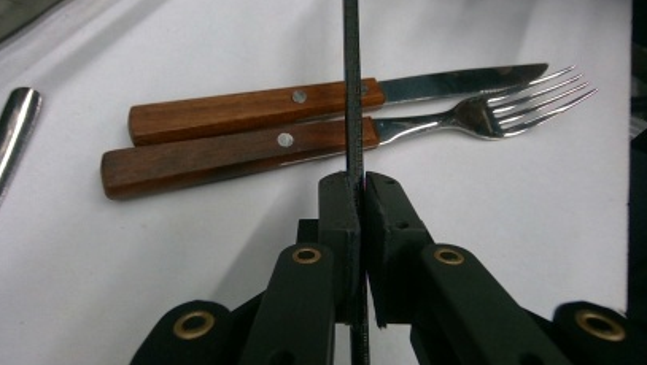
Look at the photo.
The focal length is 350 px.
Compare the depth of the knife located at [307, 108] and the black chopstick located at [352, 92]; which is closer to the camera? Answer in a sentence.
The black chopstick sits closer.
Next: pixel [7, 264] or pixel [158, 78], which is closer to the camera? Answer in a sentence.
Pixel [7, 264] is the nearer one.
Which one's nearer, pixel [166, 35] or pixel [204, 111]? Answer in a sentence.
Pixel [204, 111] is nearer.
